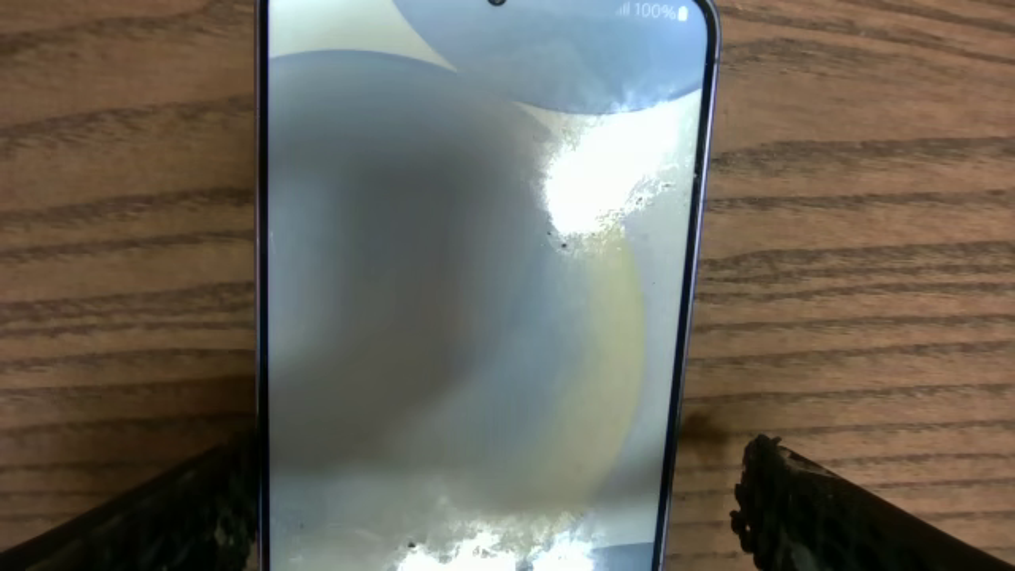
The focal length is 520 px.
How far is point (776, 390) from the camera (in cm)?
10.5
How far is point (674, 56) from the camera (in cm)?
9.2
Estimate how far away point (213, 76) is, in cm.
8.8
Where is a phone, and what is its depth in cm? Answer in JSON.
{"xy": [484, 129], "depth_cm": 9.1}
